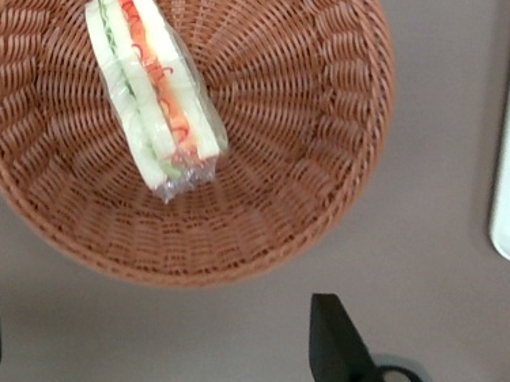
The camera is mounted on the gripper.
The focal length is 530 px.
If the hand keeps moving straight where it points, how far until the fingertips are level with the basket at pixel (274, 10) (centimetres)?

24 cm

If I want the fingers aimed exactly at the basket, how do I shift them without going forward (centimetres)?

right by 7 cm, up by 10 cm

